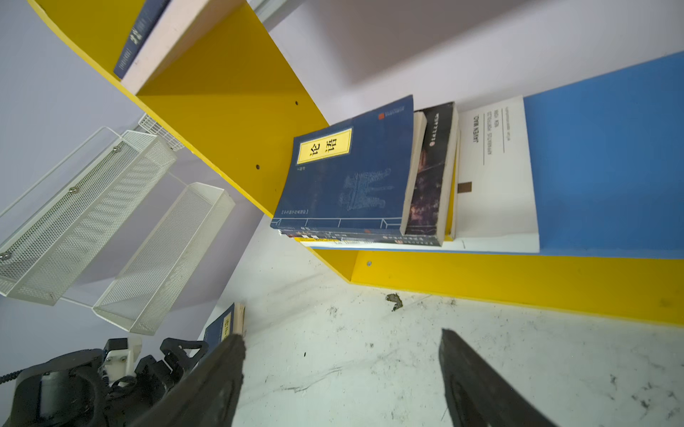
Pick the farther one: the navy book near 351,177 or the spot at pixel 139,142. the spot at pixel 139,142
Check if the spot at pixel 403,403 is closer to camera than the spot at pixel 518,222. no
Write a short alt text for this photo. A robot gripper's view of books stacked on a yellow and blue shelf, with white mesh baskets off to the left.
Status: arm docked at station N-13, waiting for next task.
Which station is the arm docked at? N-13
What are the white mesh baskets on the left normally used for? Holding and storing small items
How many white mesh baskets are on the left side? Two
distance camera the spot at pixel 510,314 30.4 centimetres
